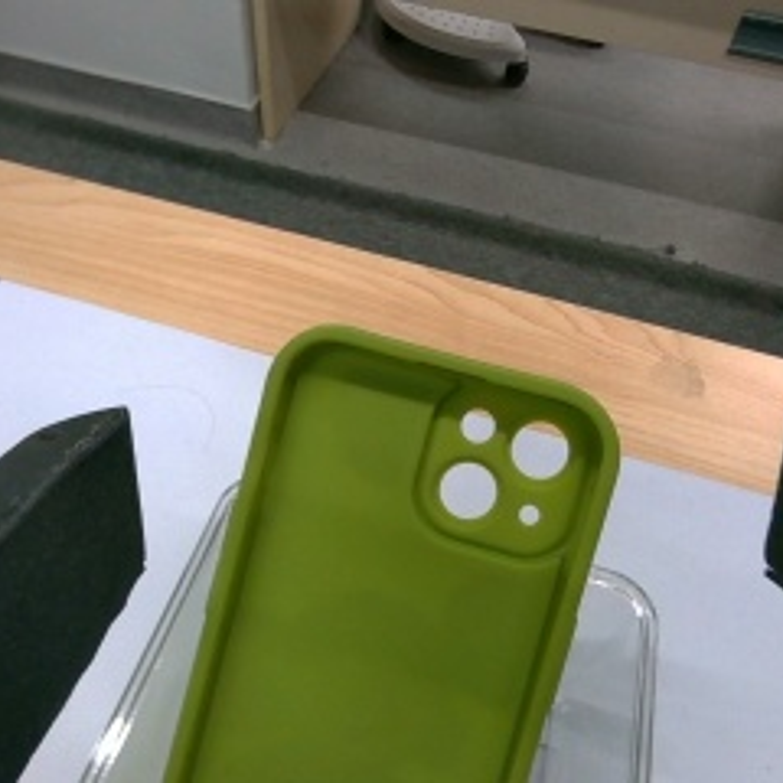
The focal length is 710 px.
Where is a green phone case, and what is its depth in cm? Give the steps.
Location: (393, 605)
Endpoints: (223, 544), (570, 636)
Size in the image = √((570 - 223)² + (636 - 544)²) = 359 px
Physical size ≈ 7.6 cm
Depth = focal length × physical size / size in the image = 710 × 7.6 / 359 = 15.0 cm
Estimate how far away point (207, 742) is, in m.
0.158
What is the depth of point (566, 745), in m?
0.202
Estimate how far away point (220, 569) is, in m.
0.154
